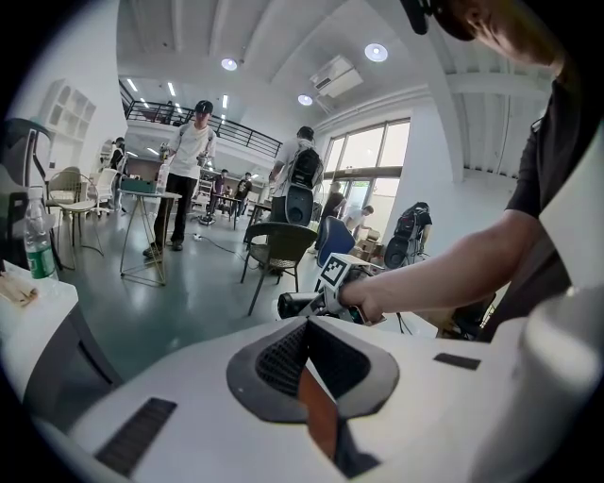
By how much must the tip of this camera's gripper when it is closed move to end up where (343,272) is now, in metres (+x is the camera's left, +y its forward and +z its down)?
(-0.067, 0.157, 0.002)

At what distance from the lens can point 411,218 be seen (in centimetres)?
163.9

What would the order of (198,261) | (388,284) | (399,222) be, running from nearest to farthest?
(388,284) → (198,261) → (399,222)

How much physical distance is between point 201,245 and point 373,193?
3.995 metres

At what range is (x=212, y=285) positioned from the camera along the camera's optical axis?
3.484ft

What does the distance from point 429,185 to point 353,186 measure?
2.244m

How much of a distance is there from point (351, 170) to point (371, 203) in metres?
1.352

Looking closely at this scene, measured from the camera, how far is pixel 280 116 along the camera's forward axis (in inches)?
173.50

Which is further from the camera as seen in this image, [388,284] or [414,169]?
[414,169]

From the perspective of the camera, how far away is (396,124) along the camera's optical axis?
2906mm

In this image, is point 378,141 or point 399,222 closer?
point 399,222

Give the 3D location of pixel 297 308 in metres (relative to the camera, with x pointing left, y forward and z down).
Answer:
(0.016, 0.337, 0.164)

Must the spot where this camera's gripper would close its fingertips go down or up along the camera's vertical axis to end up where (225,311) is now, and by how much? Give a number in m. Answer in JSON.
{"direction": "down", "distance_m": 0.414}

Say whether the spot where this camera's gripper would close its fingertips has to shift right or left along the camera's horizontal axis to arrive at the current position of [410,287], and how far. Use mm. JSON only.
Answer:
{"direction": "right", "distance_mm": 163}

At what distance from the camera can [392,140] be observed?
10.081 ft

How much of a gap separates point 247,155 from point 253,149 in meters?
0.310

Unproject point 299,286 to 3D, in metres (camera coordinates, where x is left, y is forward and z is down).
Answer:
(0.049, 1.536, 0.474)

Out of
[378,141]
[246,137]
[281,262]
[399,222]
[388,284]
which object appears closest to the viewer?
[388,284]

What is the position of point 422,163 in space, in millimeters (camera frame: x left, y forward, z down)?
(-2468, 2236, -1674)

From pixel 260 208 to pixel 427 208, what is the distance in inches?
100.11

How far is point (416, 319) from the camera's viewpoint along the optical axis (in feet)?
1.641

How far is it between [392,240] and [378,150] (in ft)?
10.341

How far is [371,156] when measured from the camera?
140.98 inches

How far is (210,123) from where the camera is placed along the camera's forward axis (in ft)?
11.978

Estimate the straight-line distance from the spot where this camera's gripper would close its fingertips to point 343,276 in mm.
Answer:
167

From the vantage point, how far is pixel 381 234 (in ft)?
10.614

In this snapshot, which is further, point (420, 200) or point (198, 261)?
point (420, 200)
